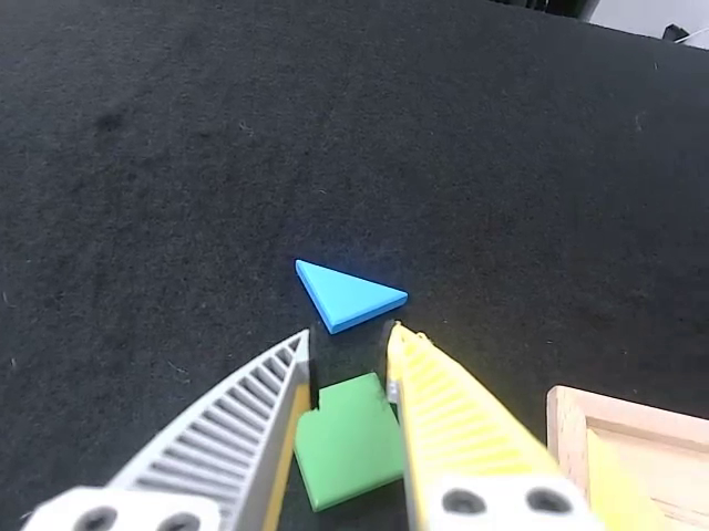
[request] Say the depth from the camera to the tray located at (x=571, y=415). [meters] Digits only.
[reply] 0.153
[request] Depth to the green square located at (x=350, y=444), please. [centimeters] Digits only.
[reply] 14.3
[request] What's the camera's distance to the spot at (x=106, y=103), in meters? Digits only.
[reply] 0.226
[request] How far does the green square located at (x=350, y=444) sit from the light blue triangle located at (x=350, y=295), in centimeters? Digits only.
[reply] 4.9
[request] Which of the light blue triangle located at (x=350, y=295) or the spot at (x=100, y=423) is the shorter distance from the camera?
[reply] spot at (x=100, y=423)
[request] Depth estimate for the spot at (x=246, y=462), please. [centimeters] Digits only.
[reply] 8.4
